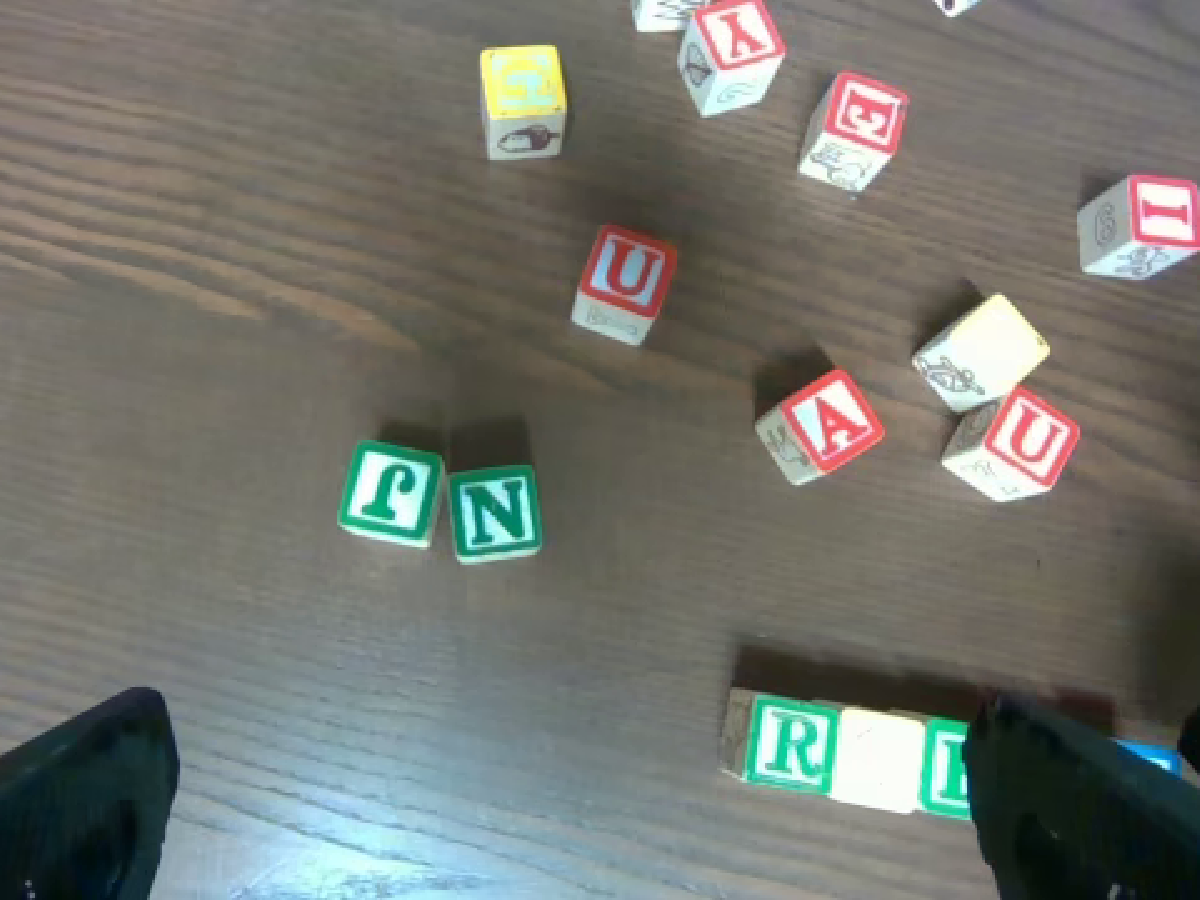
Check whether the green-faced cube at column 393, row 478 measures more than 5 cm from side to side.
no
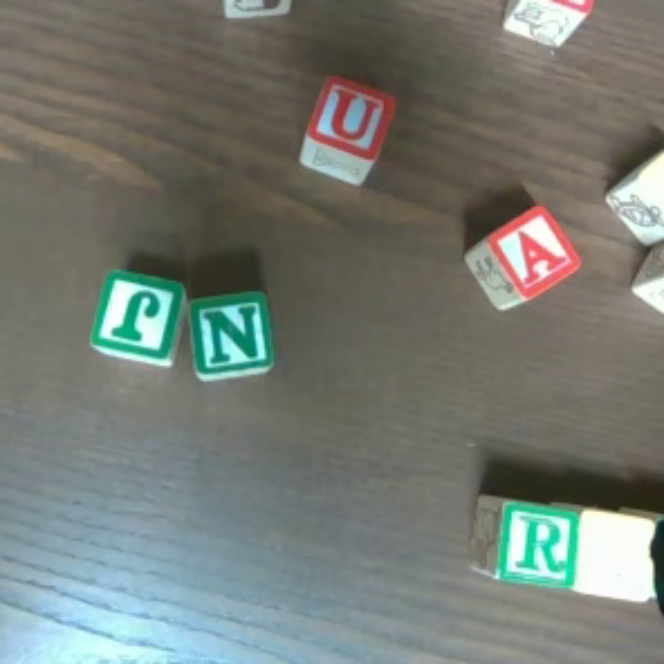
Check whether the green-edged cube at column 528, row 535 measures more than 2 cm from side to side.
yes
